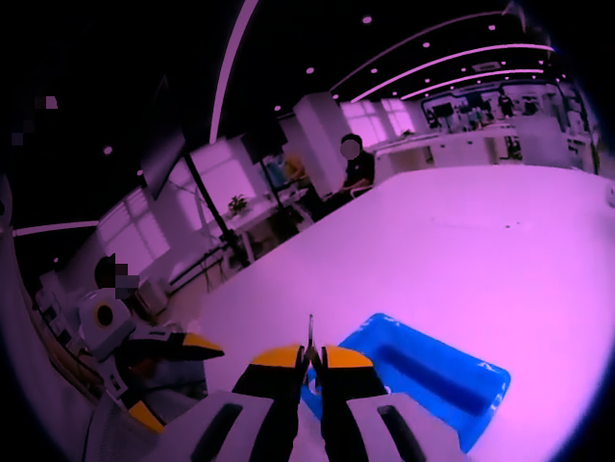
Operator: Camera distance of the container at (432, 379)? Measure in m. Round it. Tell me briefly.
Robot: The container at (432, 379) sits about 0.14 metres away.
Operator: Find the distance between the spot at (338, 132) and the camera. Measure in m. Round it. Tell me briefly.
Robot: It's 3.53 metres away.
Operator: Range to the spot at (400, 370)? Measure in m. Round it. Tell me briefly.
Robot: Approximately 0.18 metres.
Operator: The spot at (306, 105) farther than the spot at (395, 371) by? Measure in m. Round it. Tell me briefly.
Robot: It's 3.09 metres farther away.
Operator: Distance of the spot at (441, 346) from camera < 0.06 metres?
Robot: no
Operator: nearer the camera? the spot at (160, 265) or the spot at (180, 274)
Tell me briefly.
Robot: The spot at (180, 274) is closest.
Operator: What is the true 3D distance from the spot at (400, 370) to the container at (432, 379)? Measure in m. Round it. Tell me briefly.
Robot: My estimate is 0.04 metres.
